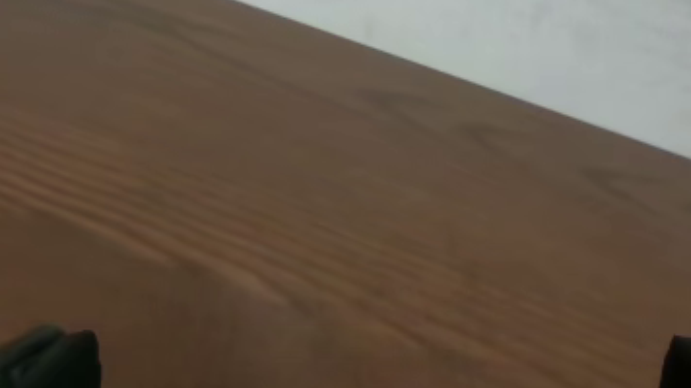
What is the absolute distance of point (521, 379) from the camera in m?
0.332

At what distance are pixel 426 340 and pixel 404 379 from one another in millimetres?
29

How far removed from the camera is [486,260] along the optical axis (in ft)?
1.321

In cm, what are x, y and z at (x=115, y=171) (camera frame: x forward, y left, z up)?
(37.7, 13.4, 1.4)

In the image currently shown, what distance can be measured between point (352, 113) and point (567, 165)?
193 millimetres

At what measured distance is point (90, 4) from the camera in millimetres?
540

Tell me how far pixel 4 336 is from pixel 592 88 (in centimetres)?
52.5

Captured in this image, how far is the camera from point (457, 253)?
0.400m

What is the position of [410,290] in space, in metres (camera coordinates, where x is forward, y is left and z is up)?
(0.363, -0.038, -0.054)

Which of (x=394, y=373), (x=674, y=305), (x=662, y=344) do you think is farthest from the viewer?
(x=674, y=305)

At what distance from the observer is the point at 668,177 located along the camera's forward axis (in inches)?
22.32

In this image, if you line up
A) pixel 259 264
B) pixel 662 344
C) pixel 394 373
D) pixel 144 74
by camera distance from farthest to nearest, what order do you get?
pixel 144 74 > pixel 662 344 > pixel 259 264 > pixel 394 373

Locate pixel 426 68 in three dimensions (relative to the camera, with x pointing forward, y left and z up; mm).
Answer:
(616, -80, 124)

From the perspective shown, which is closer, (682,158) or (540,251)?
(540,251)

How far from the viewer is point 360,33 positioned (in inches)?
24.38

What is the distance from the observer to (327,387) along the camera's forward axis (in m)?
0.298

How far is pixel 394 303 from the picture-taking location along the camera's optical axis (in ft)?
1.156

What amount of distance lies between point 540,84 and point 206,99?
328mm

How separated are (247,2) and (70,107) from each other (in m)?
0.264

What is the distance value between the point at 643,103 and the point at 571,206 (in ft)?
0.616

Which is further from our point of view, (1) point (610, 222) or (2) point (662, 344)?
(1) point (610, 222)

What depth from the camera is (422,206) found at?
0.431m

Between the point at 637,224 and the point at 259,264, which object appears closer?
the point at 259,264
